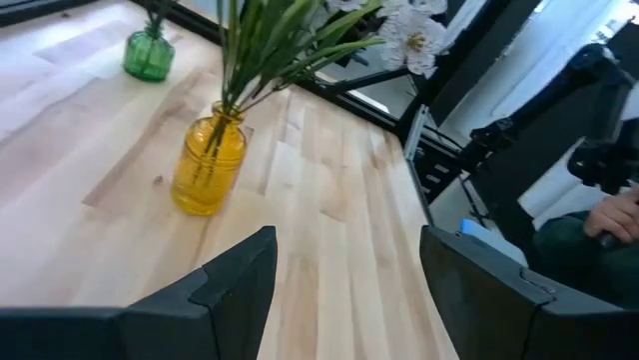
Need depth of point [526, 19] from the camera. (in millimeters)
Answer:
About 3365 millimeters
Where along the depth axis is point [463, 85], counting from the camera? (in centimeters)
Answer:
About 368.2 centimeters
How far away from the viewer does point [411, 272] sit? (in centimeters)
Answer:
About 49.1 centimeters
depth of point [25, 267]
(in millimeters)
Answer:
About 257 millimeters
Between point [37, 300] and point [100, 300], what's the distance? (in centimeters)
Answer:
About 4.0 centimeters
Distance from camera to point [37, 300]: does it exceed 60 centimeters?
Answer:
No
